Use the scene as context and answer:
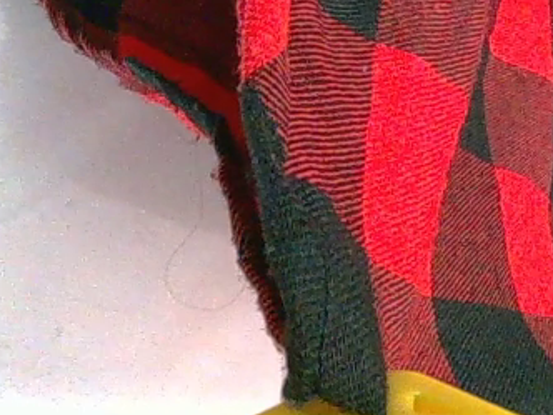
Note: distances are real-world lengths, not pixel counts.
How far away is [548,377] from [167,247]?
11.5cm

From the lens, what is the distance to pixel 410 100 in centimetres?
12.3

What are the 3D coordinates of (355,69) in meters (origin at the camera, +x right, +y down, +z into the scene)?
(0.014, -0.024, 0.114)

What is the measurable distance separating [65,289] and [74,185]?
0.030 meters

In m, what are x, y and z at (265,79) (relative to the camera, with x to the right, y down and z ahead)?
(-0.001, -0.019, 0.095)

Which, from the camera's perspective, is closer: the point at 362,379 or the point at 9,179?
the point at 362,379

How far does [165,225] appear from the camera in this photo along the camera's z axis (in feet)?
0.667

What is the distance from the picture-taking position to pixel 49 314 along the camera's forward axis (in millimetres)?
195

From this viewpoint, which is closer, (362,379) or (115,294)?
(362,379)

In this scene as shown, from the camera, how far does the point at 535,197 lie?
0.189 meters

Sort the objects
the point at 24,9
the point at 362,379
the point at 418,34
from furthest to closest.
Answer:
1. the point at 24,9
2. the point at 418,34
3. the point at 362,379

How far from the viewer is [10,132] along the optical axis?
17.8cm

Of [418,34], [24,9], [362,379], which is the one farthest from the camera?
[24,9]

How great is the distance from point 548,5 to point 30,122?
176 millimetres

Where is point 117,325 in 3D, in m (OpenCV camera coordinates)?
(-0.046, 0.034, 0.204)

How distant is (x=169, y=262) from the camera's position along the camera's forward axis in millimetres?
207

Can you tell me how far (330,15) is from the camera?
112 millimetres

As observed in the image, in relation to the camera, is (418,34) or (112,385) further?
(112,385)

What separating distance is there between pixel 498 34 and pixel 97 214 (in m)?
0.132

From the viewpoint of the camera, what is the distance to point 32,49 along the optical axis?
0.176 m

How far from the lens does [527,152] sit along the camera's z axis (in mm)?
193

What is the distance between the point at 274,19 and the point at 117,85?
3.84 inches

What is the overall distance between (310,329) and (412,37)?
0.067 metres
